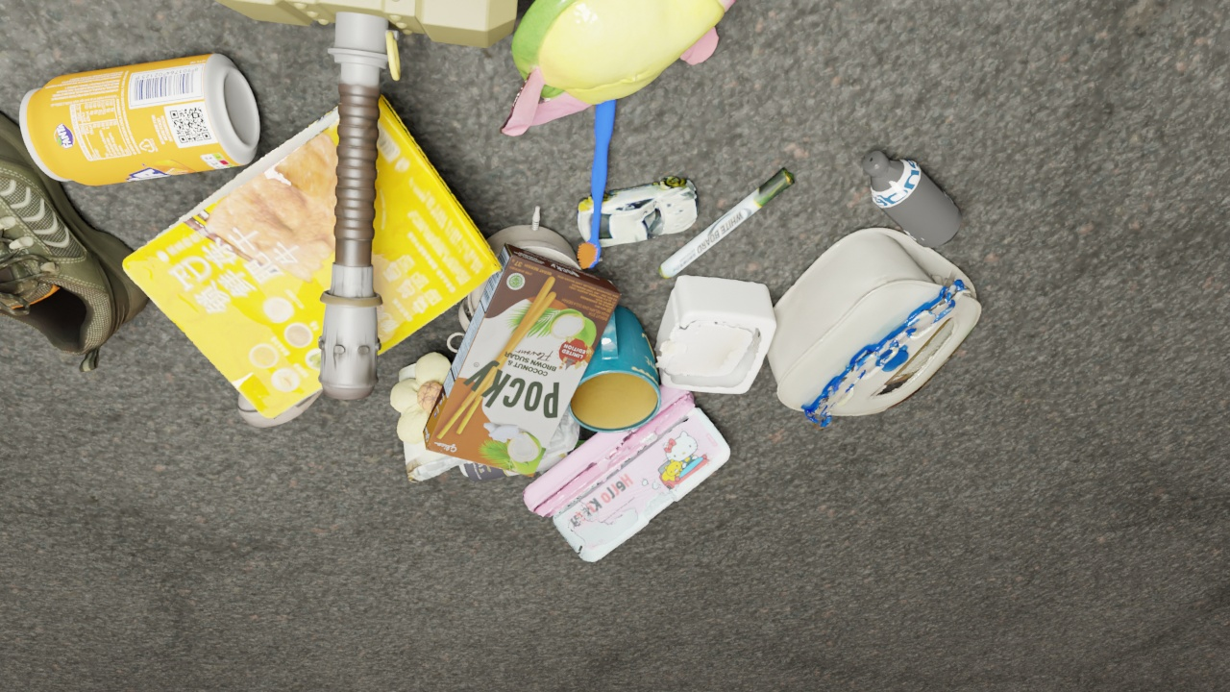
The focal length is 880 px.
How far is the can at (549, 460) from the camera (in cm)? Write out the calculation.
Endpoints: (462, 474), (578, 431)
True size ~ 13.0 cm
Apparent size = sqrt((578 - 462)**2 + (474 - 431)**2) = 124 px
Distance from the camera = focal length * true size / apparent size = 880 * 13.0 / 124 = 92.3 cm
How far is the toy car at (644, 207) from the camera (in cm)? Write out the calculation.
Endpoints: (578, 226), (697, 199)
True size ~ 10.4 cm
Apparent size = sqrt((697 - 578)**2 + (226 - 199)**2) = 122 px
Distance from the camera = focal length * true size / apparent size = 880 * 10.4 / 122 = 75.0 cm
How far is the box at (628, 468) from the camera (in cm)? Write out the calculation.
Endpoints: (558, 530), (709, 417)
True size ~ 19.8 cm
Apparent size = sqrt((709 - 558)**2 + (530 - 417)**2) = 189 px
Distance from the camera = focal length * true size / apparent size = 880 * 19.8 / 189 = 92.2 cm
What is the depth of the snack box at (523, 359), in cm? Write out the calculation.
Endpoints: (566, 265), (477, 463)
True size ~ 18.5 cm
Apparent size = sqrt((566 - 477)**2 + (463 - 265)**2) = 217 px
Distance from the camera = focal length * true size / apparent size = 880 * 18.5 / 217 = 75.0 cm
